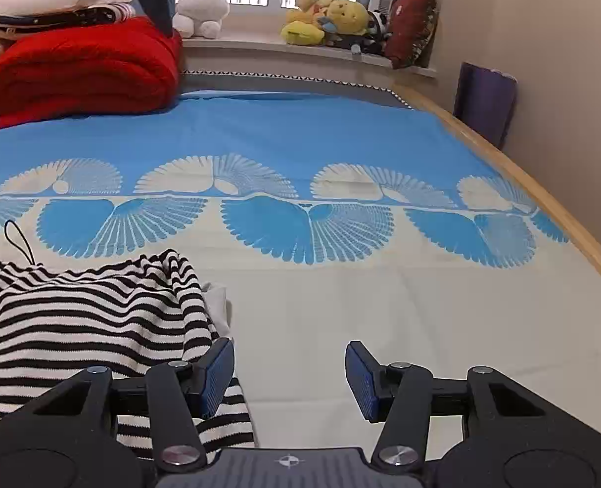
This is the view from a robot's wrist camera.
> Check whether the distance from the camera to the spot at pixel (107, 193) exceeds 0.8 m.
Nope
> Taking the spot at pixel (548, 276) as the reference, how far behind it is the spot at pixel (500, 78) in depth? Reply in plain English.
Approximately 0.598 m.
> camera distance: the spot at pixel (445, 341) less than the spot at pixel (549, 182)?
Yep
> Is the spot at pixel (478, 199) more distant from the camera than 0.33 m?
Yep
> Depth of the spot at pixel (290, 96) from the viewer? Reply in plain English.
That's 1.078 m.
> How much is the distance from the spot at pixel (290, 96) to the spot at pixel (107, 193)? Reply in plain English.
roughly 0.704 m
